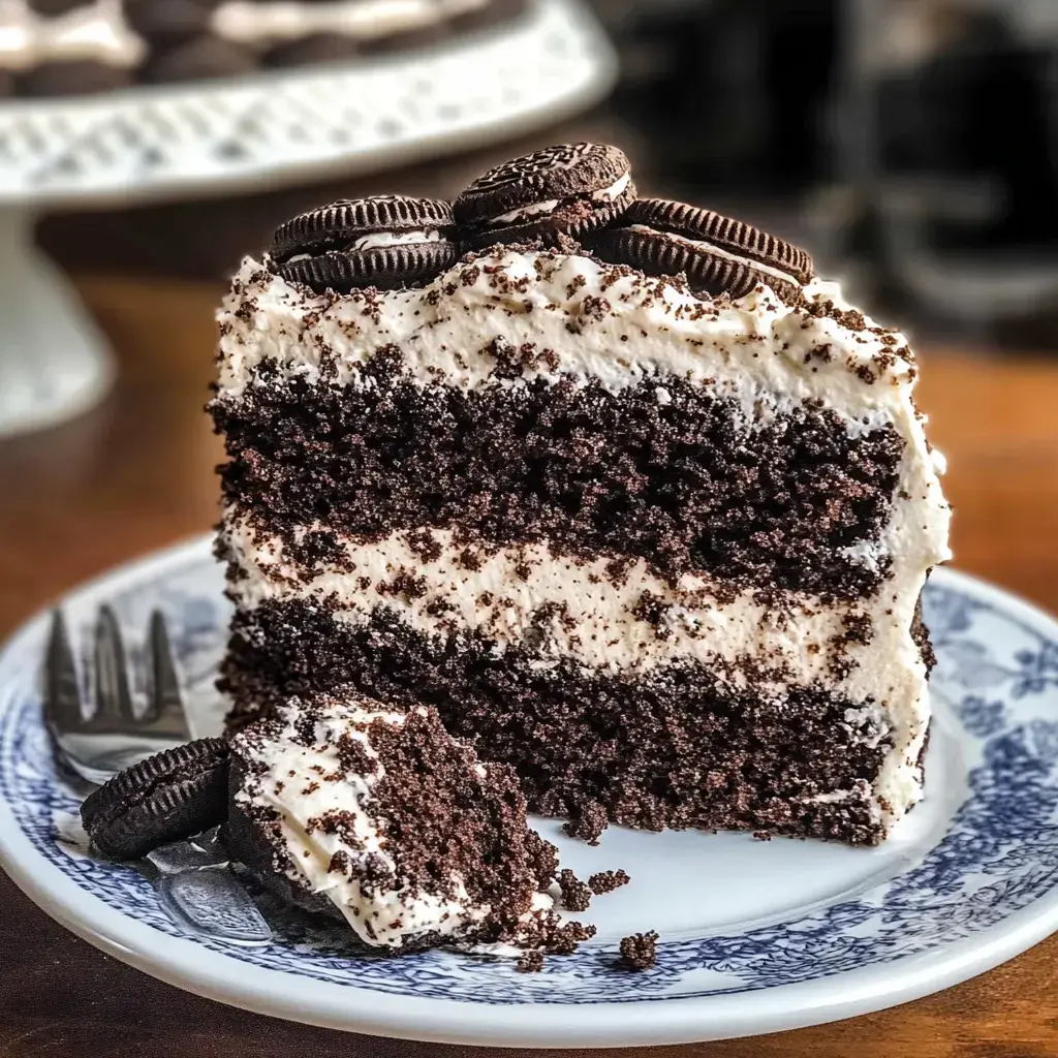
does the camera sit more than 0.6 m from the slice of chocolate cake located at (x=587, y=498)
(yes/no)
no
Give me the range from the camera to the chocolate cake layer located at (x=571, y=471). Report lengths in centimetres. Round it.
The chocolate cake layer located at (x=571, y=471) sits about 46 cm away.
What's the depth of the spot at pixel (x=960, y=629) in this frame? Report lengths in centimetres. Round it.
Roughly 53 cm from the viewpoint.
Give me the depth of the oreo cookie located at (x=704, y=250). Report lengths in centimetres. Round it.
Roughly 44 cm from the viewpoint.
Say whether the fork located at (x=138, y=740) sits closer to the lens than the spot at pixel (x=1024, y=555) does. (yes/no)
yes
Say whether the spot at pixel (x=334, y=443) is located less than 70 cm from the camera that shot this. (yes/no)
yes
